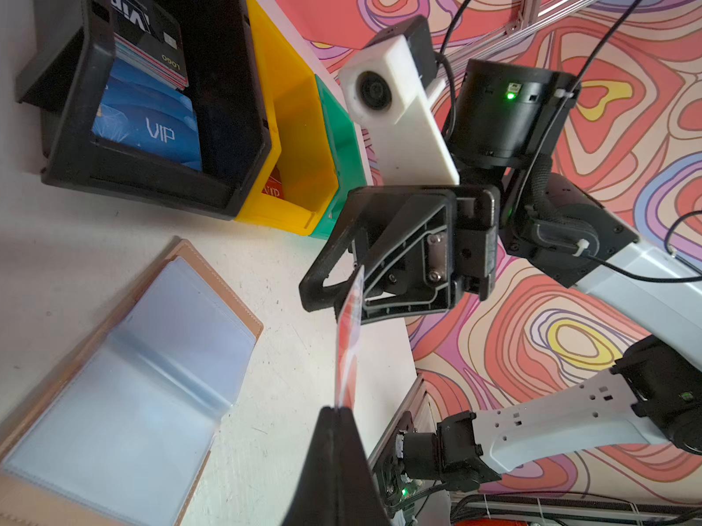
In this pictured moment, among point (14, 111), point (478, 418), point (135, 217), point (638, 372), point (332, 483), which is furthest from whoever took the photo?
point (478, 418)

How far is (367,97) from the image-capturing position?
0.15m

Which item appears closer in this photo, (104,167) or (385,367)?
(104,167)

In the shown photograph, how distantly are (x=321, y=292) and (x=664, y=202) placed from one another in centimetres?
79.4

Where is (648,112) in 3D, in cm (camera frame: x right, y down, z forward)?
(59.4, -28.3, 62.3)

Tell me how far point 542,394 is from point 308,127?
2.418 feet

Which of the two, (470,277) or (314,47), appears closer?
(470,277)

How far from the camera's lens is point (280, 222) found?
0.29m

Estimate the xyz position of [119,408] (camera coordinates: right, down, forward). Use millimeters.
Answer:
(-126, 74, 153)

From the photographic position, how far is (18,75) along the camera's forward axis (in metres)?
0.14

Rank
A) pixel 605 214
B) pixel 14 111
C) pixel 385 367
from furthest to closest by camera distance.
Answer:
pixel 385 367, pixel 605 214, pixel 14 111

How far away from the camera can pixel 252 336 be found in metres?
0.25

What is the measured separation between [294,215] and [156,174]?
0.15 metres

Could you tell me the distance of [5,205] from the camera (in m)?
0.13

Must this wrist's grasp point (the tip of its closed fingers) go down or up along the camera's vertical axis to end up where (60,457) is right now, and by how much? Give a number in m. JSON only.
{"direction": "down", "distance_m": 0.034}

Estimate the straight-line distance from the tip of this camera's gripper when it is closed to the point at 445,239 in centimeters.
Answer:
11.0

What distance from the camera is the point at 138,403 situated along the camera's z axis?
16.1 centimetres

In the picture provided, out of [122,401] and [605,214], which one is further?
[605,214]

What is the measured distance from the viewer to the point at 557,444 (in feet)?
1.23

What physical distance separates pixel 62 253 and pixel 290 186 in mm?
228

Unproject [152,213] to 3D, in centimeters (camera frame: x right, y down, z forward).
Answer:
(-14.4, -3.3, 20.4)

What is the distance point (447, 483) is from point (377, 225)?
42.8cm

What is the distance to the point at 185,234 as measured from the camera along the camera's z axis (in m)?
0.23

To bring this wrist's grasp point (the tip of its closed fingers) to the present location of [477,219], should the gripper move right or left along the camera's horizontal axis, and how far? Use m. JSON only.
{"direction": "right", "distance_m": 0.077}

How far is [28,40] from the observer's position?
0.16m

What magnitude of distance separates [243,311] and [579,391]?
0.41 meters

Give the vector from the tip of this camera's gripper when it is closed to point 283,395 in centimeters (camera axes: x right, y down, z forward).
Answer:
(-6.1, 7.2, 19.5)
